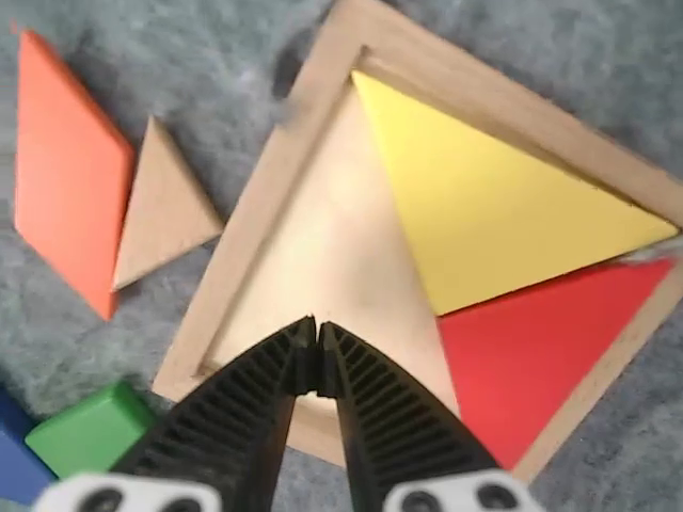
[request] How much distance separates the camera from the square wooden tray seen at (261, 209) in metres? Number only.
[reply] 0.135
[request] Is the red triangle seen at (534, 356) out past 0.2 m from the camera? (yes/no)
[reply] No.
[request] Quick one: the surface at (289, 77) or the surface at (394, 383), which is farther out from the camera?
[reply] surface at (289, 77)
